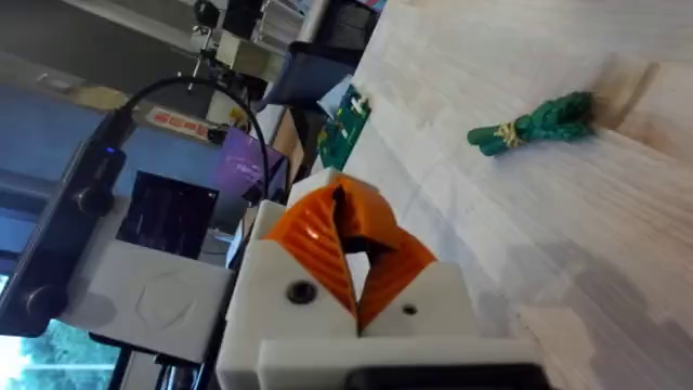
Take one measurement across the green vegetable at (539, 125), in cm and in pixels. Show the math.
Physical span ≈ 9.3 cm
Edge pixels: (473, 145), (591, 111)
Span in the image = √((591 - 473)² + (145 - 111)²) = 123 px
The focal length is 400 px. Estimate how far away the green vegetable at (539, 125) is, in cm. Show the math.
Depth = focal length × physical span / span in the image = 400 × 9.3 / 123 = 30.2 cm
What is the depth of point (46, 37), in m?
5.056
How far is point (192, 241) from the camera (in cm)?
197.8
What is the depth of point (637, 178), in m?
0.235
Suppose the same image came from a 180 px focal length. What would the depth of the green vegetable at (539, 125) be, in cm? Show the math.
Depth = focal length × physical span / span in the image = 180 × 9.3 / 123 = 13.6 cm
